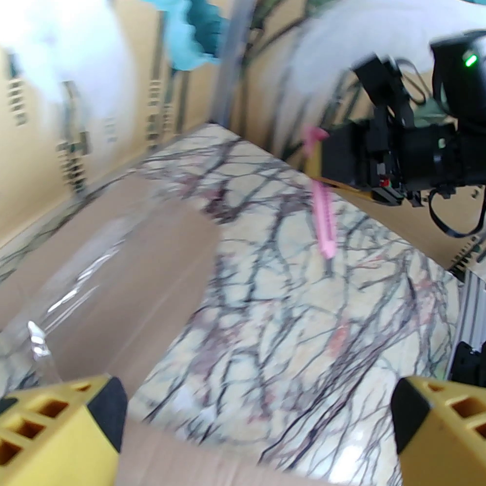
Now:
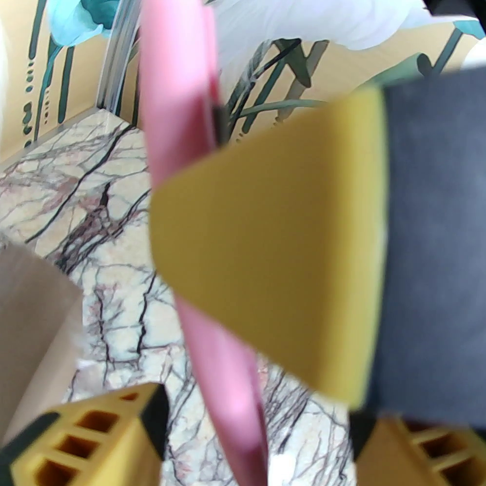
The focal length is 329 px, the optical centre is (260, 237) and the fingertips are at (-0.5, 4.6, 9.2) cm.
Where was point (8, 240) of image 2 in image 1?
[171, 194]
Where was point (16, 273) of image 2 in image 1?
[178, 214]
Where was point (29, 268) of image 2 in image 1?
[187, 212]
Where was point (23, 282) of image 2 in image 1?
[183, 219]
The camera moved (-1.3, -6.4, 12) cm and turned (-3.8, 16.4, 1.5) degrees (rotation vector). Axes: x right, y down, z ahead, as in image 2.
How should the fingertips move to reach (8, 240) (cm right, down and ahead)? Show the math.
In image 1: (171, 194)
Lens distortion: small
Without the rotation = (171, 194) rotated by (3.8, -16.4, -1.5) degrees = (55, 168)
Disparity in y = 168 - 240 = -72 px
Pixels from centre = 168 - 237 = -69 px
Depth = (focal length * move down - pixels from centre * move ahead) / disparity = (329 * (-6.4) - (-69) * 12) / (-72) = (-2105.6 - (-828)) / (-72) = -1277.6 / (-72) = 17.7 cm
Right of the camera ≈ -17.9 cm
Down from the camera ≈ 0.2 cm
Offset = (right, down, depth) - fingertips = (-17.9, 0.2, 17.7) - (-0.5, 4.6, 9.2) = (-17.4, -4.4, 8.5) cm
If I closed now, would that point be between the fingertips? no
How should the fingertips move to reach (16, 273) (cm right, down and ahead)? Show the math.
In image 1: (178, 214)
Lens distortion: too large to triangulate
Estimated depth ≈ 16.4 cm
Right of the camera ≈ -15.8 cm
Down from the camera ≈ 2.3 cm
Offset = (right, down, depth) - fingertips = (-15.8, 2.3, 16.4) - (-0.5, 4.6, 9.2) = (-15.3, -2.3, 7.2) cm
If I closed now, would that point be between the fingertips? no
